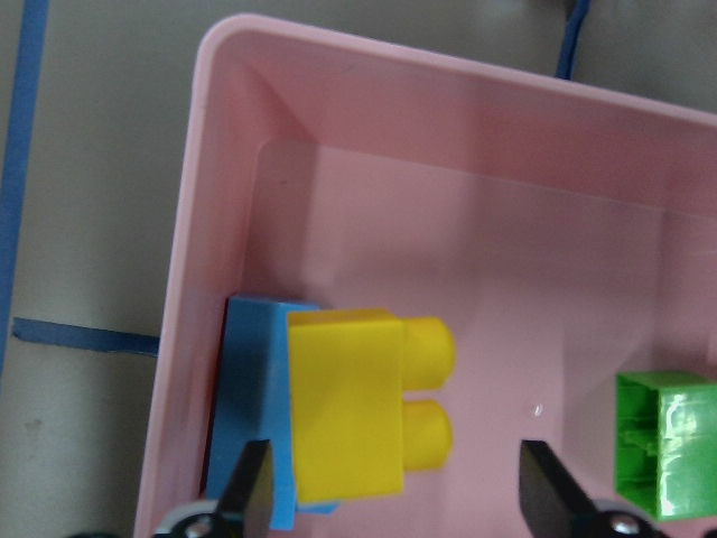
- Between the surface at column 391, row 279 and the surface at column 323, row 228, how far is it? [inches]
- Close to 1.6in.
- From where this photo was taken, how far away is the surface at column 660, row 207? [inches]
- It's about 10.6in away.
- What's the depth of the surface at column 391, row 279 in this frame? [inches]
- Roughly 10.0in.
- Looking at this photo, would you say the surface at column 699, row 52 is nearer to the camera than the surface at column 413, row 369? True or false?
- False.
